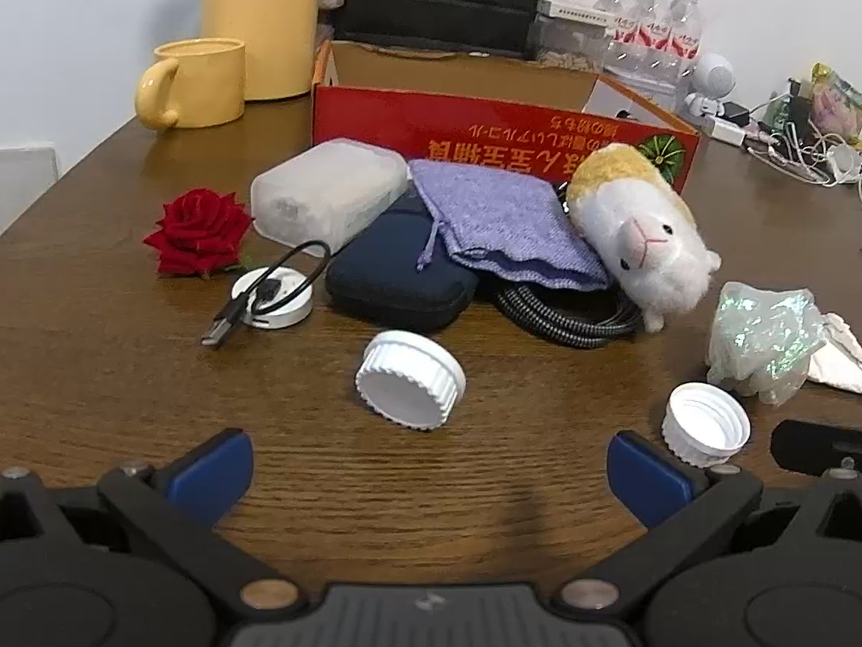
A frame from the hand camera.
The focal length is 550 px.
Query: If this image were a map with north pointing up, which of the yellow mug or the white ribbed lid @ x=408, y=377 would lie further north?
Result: The yellow mug
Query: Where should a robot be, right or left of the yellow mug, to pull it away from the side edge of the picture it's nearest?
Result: Right
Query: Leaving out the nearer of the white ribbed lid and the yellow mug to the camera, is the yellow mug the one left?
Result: Yes
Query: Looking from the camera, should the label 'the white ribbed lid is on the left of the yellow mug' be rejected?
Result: Yes
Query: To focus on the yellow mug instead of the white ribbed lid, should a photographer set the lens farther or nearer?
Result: Farther
